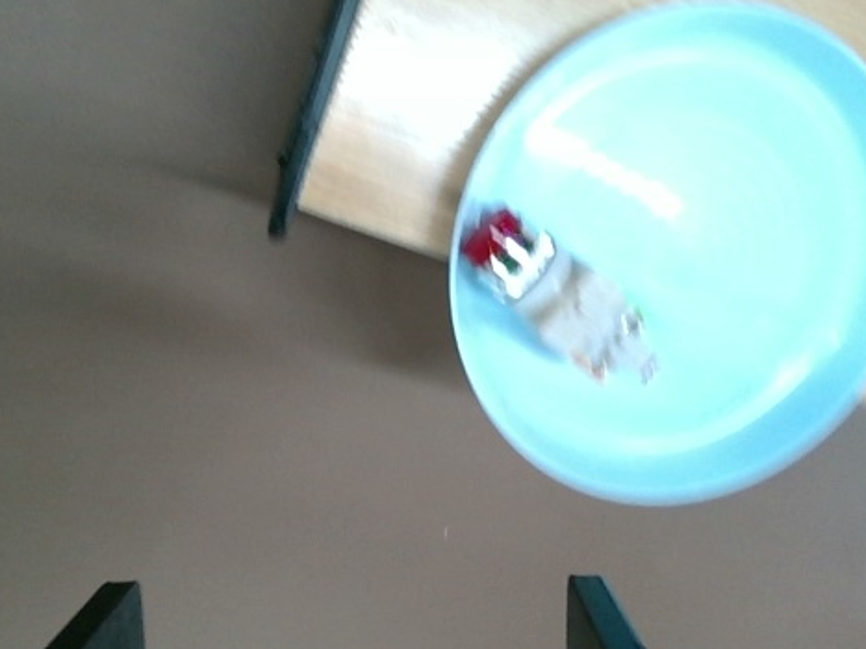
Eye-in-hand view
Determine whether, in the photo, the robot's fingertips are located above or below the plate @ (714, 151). below
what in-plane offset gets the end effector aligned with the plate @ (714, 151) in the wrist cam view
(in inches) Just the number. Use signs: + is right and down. [+5.0, -4.6]
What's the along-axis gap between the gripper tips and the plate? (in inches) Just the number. 4.6
